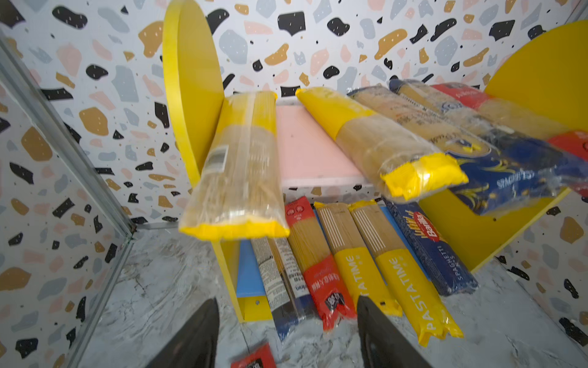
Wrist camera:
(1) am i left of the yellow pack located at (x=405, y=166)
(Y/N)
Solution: Y
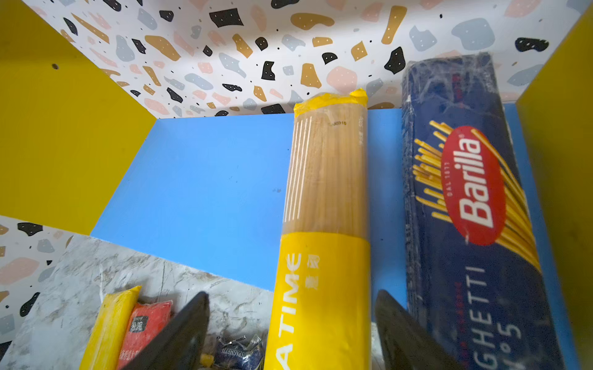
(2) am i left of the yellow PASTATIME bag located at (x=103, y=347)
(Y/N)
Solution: N
